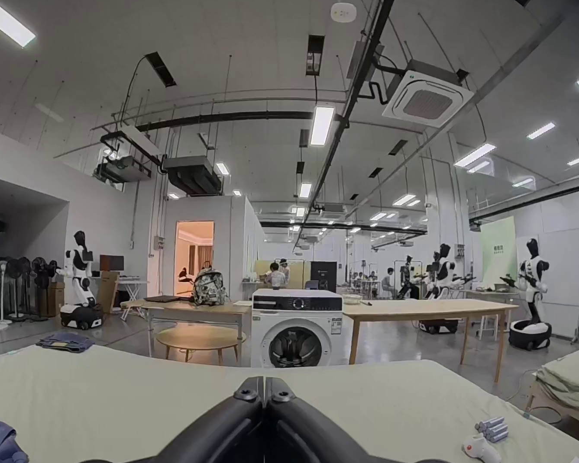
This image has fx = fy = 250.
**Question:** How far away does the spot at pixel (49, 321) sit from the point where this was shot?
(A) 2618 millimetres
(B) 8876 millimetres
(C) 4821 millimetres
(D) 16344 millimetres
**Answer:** A

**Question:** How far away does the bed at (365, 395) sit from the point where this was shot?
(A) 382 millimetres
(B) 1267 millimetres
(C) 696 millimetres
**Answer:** C

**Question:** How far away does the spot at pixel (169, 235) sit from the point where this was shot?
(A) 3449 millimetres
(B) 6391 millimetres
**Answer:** B

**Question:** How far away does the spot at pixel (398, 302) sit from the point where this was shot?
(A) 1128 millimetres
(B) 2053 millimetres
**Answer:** B

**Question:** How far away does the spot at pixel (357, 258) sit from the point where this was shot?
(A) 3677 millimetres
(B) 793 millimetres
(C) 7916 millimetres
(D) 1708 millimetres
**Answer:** C

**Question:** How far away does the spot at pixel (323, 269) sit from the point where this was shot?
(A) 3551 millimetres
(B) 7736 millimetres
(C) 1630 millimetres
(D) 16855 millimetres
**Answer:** B

